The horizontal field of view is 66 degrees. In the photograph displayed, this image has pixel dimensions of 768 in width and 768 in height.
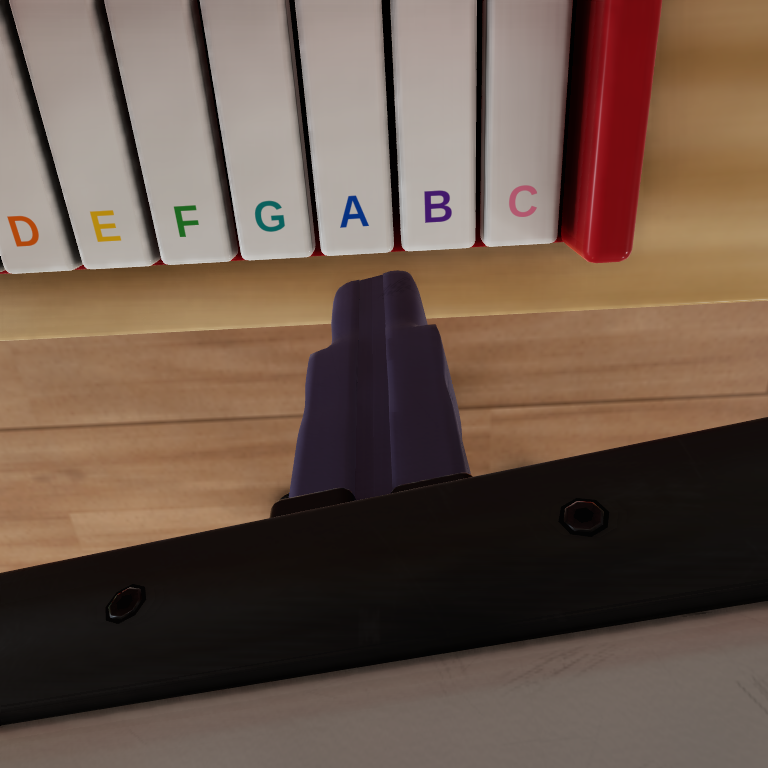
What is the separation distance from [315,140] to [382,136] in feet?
0.080

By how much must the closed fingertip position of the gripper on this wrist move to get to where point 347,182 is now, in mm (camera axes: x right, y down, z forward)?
(-13, -56, 68)

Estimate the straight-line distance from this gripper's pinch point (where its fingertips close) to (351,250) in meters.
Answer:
0.086

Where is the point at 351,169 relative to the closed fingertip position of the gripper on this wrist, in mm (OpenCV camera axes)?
(-12, -60, 66)

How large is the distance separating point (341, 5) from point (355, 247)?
80 mm

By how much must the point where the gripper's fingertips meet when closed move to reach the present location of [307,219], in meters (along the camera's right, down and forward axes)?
(-0.029, -0.044, 0.075)

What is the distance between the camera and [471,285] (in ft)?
0.934

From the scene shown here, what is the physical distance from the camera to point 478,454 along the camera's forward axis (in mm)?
1075

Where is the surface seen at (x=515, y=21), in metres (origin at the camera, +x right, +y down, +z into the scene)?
(0.044, -0.121, 0.197)

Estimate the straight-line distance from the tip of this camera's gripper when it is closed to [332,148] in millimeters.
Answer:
93

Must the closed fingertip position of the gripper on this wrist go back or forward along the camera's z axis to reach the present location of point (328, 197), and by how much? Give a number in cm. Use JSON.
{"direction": "forward", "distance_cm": 7.0}

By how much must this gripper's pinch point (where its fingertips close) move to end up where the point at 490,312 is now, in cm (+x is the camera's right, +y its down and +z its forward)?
(5.3, -1.6, 13.9)

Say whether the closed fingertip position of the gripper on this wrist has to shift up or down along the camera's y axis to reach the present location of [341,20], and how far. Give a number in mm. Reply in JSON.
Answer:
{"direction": "up", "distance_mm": 103}

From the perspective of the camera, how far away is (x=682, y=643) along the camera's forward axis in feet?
0.152

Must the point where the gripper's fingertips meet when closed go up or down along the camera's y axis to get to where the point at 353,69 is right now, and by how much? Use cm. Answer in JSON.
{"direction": "up", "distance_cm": 9.0}

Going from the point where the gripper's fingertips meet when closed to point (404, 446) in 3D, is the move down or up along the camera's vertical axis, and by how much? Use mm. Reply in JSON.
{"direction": "down", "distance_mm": 29}

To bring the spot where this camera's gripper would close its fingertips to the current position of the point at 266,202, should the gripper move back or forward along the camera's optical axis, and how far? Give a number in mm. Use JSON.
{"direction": "forward", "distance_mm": 71}

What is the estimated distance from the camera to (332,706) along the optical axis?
5.0 cm

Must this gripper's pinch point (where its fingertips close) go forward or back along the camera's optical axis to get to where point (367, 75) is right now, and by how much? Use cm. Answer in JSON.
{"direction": "forward", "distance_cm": 5.2}

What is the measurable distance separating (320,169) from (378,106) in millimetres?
30
